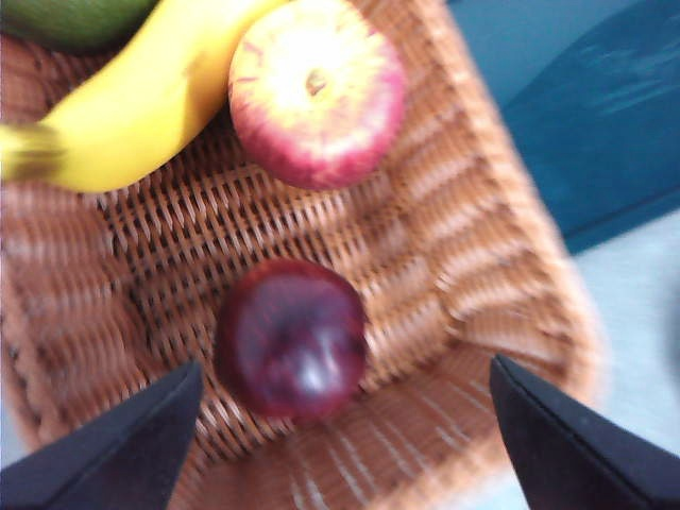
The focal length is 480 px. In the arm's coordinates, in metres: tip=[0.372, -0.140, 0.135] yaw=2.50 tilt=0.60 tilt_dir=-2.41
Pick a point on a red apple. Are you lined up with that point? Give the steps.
Red apple: pixel (317, 79)
Spot straight below the gripper: (335, 370)
Error right in the image: about -0.008 m
Error up in the image: about 0.100 m
Image right, in the arm's axes = (cos(yaw), sin(yaw)) = (cos(2.50), sin(2.50)) = (-0.801, 0.598)
Image up, in the arm's axes = (-sin(yaw), cos(yaw)) = (-0.598, -0.801)
Move = error right * image right + error up * image up = -0.008 * (-0.801, 0.598) + 0.100 * (-0.598, -0.801) = (-0.053, -0.085) m
Goal = tip + move = (0.372, -0.140) + (-0.053, -0.085) = (0.319, -0.225) m
Length of the move = sqrt((-0.053)^2 + (-0.085)^2) = 0.100 m
Lined up (within 0.02 m)? 0.100 >= 0.02, so no
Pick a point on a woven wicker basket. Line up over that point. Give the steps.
Woven wicker basket: pixel (117, 278)
Spot straight below the gripper: (335, 370)
Error right in the image: about -0.087 m
Error up in the image: about 0.038 m
Image right, in the arm's axes = (cos(yaw), sin(yaw)) = (cos(2.50), sin(2.50)) = (-0.801, 0.598)
Image up, in the arm's axes = (-sin(yaw), cos(yaw)) = (-0.598, -0.801)
Move = error right * image right + error up * image up = -0.087 * (-0.801, 0.598) + 0.038 * (-0.598, -0.801) = (0.047, -0.082) m
Goal = tip + move = (0.372, -0.140) + (0.047, -0.082) = (0.419, -0.222) m
Length of the move = sqrt(0.047^2 + (-0.082)^2) = 0.095 m
Lined up before the move (within 0.02 m)? 0.095 >= 0.02, so no
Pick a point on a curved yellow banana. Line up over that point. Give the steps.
Curved yellow banana: pixel (133, 116)
Spot straight below the gripper: (335, 370)
Error right in the image: about -0.073 m
Error up in the image: about 0.089 m
Image right, in the arm's axes = (cos(yaw), sin(yaw)) = (cos(2.50), sin(2.50)) = (-0.801, 0.598)
Image up, in the arm's axes = (-sin(yaw), cos(yaw)) = (-0.598, -0.801)
Move = error right * image right + error up * image up = -0.073 * (-0.801, 0.598) + 0.089 * (-0.598, -0.801) = (0.005, -0.115) m
Goal = tip + move = (0.372, -0.140) + (0.005, -0.115) = (0.377, -0.255) m
Length of the move = sqrt(0.005^2 + (-0.115)^2) = 0.115 m
Lined up before the move (within 0.02 m)? 0.115 >= 0.02, so no
